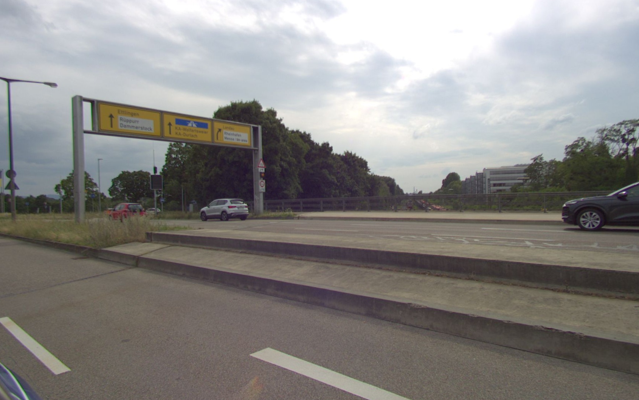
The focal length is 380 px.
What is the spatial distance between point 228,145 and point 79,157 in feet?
31.4

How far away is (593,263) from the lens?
5.05 m

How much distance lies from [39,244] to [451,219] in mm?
18989

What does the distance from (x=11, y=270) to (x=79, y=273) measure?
2.67 meters

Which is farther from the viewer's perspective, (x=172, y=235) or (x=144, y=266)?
(x=172, y=235)

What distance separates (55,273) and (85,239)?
13.9 ft

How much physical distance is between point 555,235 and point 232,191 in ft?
114

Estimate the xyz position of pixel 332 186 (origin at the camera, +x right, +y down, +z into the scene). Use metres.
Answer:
(1.95, -1.98, 56.63)

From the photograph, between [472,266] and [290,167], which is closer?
[472,266]

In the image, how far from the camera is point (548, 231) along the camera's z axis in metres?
13.4

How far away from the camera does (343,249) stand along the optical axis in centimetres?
738

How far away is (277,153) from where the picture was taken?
39.7 meters

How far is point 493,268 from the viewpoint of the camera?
529 centimetres

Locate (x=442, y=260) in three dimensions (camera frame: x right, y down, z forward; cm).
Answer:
(191, 91, 583)

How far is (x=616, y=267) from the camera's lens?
477cm

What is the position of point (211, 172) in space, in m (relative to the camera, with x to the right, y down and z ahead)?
(-11.96, -2.93, 41.68)

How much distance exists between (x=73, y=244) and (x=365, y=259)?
1213cm

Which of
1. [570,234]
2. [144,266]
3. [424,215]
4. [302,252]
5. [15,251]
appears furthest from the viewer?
[424,215]

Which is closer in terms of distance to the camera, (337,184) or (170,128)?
(170,128)

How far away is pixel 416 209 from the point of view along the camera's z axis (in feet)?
80.9

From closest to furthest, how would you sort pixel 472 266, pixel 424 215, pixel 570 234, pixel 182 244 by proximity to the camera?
pixel 472 266 < pixel 182 244 < pixel 570 234 < pixel 424 215

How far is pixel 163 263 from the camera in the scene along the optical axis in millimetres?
9238

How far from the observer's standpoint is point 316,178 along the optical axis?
55170 mm
